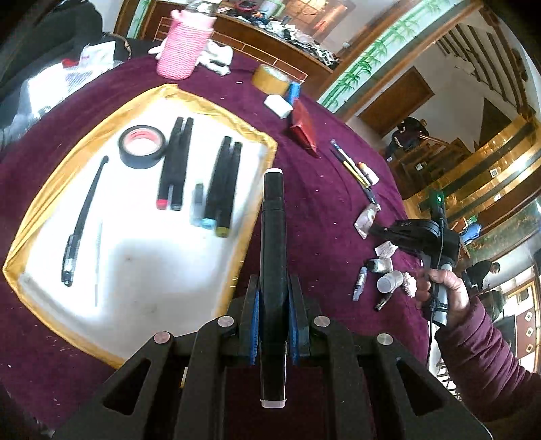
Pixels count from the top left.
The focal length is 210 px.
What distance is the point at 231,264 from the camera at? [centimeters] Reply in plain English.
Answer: Seen from the camera, the point at 231,264 lies at a depth of 18.1cm.
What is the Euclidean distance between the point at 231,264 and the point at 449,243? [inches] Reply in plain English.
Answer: From the point at 231,264 to the point at 449,243 it is 11.8in.
